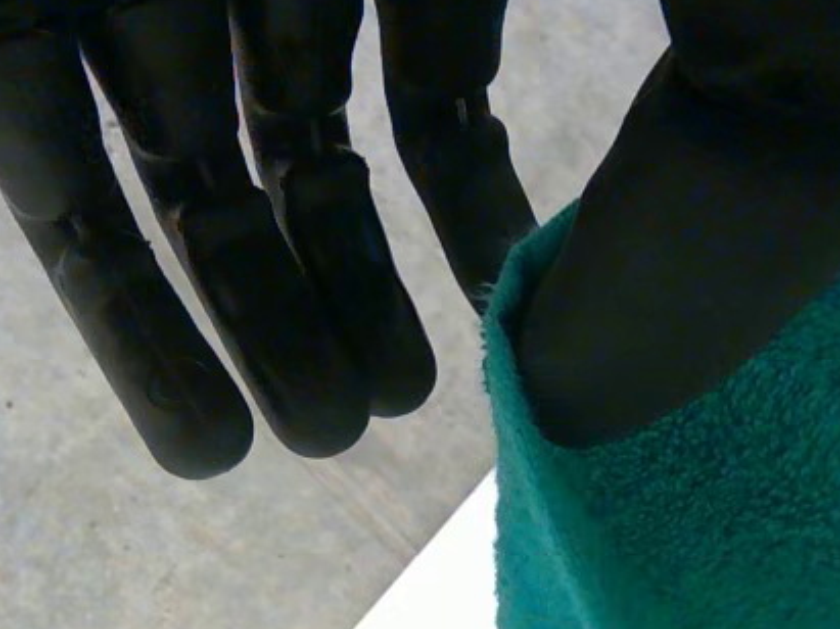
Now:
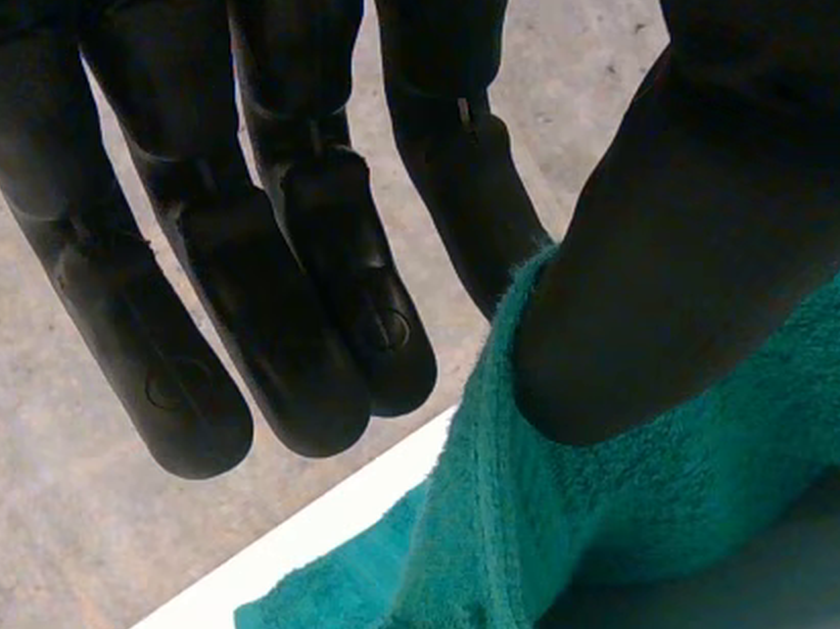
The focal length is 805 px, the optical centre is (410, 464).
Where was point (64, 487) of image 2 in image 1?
out of view
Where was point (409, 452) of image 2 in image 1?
out of view
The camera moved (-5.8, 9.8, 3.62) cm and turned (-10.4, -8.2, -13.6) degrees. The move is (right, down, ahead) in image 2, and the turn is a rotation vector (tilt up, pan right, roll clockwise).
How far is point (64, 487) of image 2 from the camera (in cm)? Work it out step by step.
Same point in image 1: out of view, so can't triangulate
Estimated depth ≈ 60.3 cm
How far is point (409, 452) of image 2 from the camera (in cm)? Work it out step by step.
Same point in image 1: out of view, so can't triangulate
Estimated depth ≈ 60.5 cm
